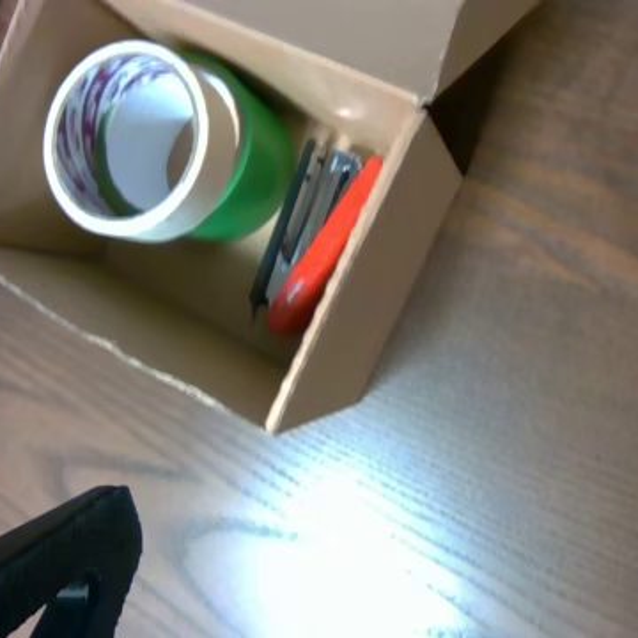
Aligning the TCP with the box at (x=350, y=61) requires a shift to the left.
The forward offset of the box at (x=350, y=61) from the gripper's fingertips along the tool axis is 6.1 in.
